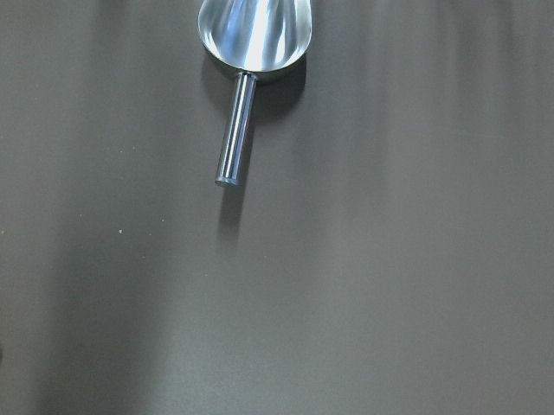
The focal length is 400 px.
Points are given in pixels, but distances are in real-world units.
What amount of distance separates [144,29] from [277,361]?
32.2 cm

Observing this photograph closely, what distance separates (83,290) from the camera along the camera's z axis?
339 millimetres

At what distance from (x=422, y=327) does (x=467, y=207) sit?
0.120 metres

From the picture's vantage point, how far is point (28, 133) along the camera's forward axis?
34.8 cm

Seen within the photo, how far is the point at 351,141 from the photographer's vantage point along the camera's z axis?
14.74 inches

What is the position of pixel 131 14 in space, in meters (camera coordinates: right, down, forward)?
(-0.135, -0.177, 0.367)

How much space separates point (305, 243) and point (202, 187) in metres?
0.105

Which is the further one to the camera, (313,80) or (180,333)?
(313,80)

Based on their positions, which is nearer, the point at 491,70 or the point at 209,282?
the point at 209,282

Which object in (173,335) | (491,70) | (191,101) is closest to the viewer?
(173,335)

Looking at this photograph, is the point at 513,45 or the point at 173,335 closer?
the point at 173,335

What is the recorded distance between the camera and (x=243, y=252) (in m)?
0.355

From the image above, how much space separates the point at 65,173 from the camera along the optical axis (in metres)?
0.348

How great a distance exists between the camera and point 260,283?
35.3 cm

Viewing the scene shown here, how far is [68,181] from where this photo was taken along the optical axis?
13.66 inches

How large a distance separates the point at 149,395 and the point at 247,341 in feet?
0.302

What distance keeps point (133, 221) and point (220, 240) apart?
0.252 feet

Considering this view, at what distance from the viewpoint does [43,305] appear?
0.335 m

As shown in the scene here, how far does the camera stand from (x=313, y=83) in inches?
14.83

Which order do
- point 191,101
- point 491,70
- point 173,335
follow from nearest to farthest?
point 173,335 → point 191,101 → point 491,70

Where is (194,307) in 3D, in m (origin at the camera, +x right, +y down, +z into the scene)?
(-0.072, 0.088, 0.346)

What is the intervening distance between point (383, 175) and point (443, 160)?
62 millimetres

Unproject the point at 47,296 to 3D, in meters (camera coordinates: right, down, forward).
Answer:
(-0.194, 0.076, 0.336)
